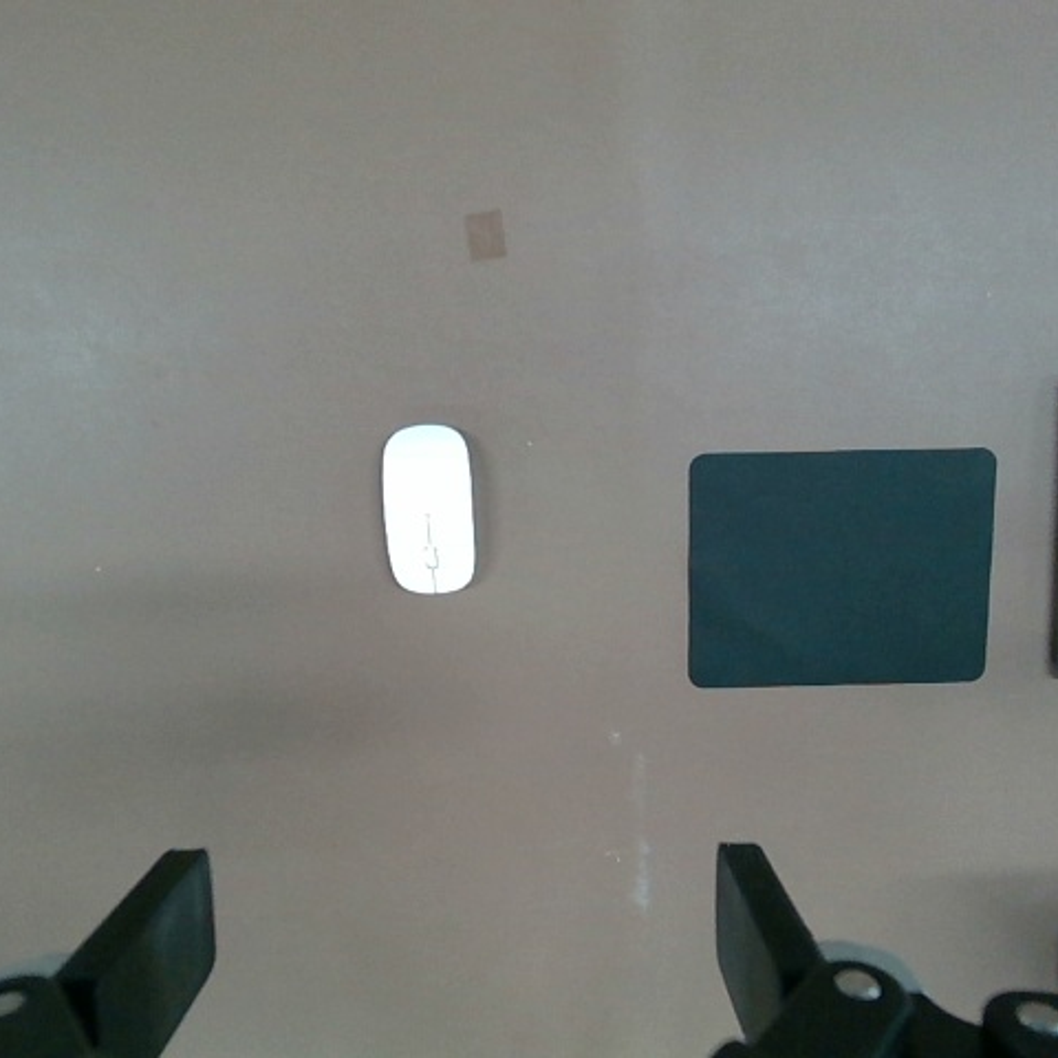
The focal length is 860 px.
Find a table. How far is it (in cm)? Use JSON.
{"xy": [144, 329], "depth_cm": 56.3}
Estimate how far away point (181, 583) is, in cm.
58.8
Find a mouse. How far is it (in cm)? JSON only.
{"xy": [430, 508], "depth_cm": 56.4}
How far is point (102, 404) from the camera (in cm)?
57.0
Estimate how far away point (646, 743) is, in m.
0.601
